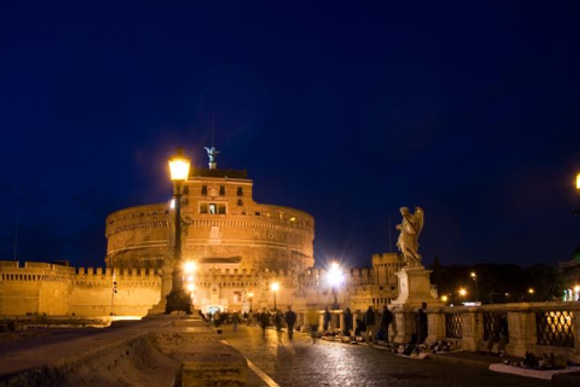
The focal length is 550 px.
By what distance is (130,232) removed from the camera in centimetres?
7899

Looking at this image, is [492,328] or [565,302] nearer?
[565,302]

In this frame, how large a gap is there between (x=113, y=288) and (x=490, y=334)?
54.3 metres

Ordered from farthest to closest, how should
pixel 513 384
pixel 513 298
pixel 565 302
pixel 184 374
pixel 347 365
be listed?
pixel 513 298 > pixel 347 365 > pixel 565 302 > pixel 513 384 > pixel 184 374

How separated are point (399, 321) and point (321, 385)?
29.2 ft

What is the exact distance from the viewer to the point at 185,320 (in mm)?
9918

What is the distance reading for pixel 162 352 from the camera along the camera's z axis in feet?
16.2

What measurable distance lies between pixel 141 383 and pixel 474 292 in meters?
77.1

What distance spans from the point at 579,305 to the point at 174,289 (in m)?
8.83

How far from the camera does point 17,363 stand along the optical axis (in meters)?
1.92

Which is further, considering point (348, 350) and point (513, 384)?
point (348, 350)

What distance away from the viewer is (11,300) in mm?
55965

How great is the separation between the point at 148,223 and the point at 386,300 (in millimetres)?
34617

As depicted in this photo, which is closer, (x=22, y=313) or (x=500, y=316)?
(x=500, y=316)

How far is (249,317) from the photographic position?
46121 mm

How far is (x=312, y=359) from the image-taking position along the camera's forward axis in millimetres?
13616

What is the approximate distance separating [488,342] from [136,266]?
66773 millimetres

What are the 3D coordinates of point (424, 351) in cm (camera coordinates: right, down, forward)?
(332, 391, 1364)

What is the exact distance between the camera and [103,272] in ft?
205

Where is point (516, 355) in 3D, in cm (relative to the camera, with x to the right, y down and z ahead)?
(458, 328, 1117)

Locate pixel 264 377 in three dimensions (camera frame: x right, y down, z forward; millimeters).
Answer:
(-460, 3334, 9985)

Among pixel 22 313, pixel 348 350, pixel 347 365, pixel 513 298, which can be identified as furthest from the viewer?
pixel 513 298

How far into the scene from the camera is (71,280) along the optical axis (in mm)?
60474
